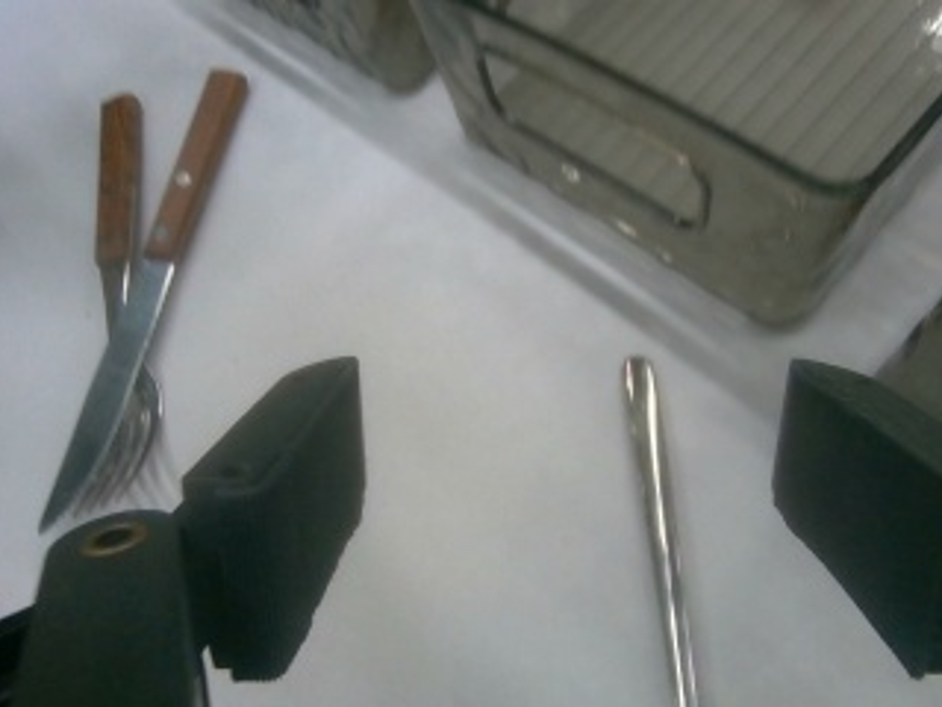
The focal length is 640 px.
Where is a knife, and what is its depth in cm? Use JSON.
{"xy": [219, 107], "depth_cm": 27.9}
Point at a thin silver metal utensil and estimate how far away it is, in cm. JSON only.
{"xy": [640, 375], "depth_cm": 20.4}
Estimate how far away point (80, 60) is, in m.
0.326
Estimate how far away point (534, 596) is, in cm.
18.6
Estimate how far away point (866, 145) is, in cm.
21.7
